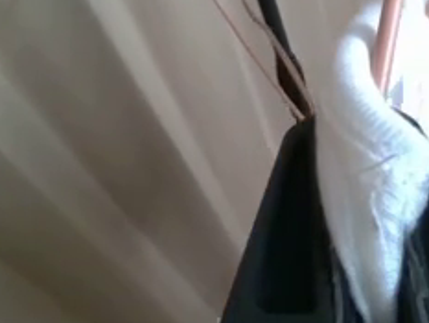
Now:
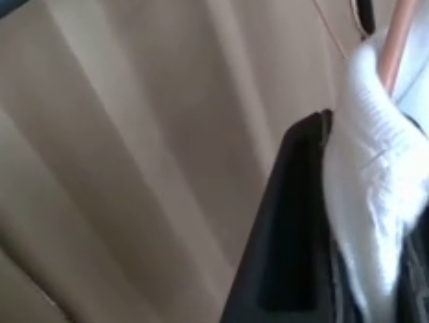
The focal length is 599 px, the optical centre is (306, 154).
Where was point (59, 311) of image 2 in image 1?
out of view
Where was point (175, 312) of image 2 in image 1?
out of view
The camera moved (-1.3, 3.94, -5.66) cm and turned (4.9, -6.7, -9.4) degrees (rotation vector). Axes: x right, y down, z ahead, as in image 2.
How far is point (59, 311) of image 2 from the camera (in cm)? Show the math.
In image 1: out of view, so can't triangulate
Depth by eye ≈ 78.5 cm
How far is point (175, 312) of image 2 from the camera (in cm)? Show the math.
In image 1: out of view, so can't triangulate
Depth by eye ≈ 96.3 cm
